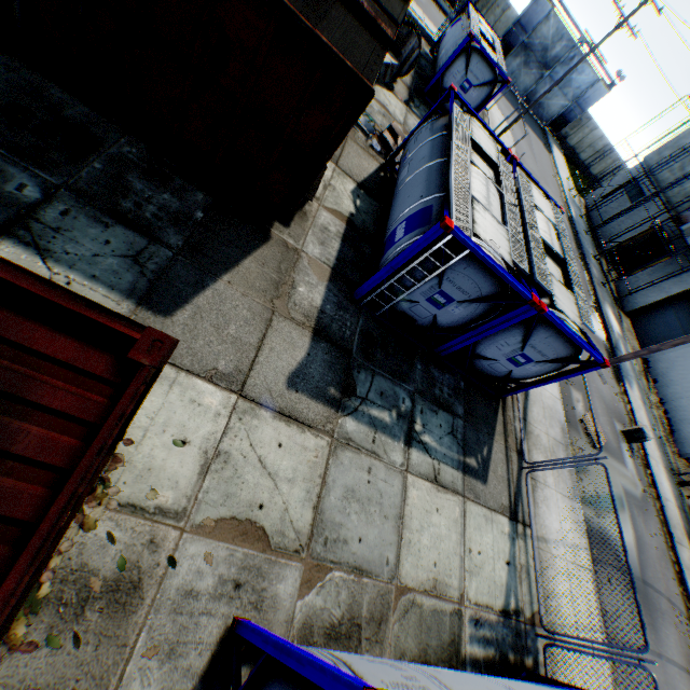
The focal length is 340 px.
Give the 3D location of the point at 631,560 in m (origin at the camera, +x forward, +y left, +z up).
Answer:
(12.20, -10.12, -7.60)

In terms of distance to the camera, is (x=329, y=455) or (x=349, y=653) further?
(x=329, y=455)

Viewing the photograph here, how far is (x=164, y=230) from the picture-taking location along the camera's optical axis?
249 inches

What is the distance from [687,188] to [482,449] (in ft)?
103

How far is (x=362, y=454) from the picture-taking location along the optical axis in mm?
6984

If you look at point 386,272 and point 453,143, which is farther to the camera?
point 453,143

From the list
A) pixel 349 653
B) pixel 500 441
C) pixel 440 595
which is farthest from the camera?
pixel 500 441

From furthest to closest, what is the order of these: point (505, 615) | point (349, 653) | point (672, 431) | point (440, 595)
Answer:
1. point (672, 431)
2. point (505, 615)
3. point (440, 595)
4. point (349, 653)

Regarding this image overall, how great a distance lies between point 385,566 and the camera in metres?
6.32

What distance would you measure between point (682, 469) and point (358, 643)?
908 inches

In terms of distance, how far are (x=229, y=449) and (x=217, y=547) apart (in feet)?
4.45

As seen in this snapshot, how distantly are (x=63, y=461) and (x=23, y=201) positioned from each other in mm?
5204

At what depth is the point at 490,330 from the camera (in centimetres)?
845

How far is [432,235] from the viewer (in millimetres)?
6633

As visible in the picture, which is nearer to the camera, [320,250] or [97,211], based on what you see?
[97,211]

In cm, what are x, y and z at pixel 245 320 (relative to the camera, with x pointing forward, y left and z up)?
(659, 190, 46)

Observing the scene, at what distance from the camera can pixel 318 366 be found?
7191 millimetres

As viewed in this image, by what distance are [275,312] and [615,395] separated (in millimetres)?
19068

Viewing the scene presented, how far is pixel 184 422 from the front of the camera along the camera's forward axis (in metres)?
5.29

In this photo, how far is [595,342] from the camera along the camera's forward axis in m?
19.4

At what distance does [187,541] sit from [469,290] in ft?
22.7

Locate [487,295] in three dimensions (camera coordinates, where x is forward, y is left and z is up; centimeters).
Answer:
(774, -321, 110)

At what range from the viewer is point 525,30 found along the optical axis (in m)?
31.8
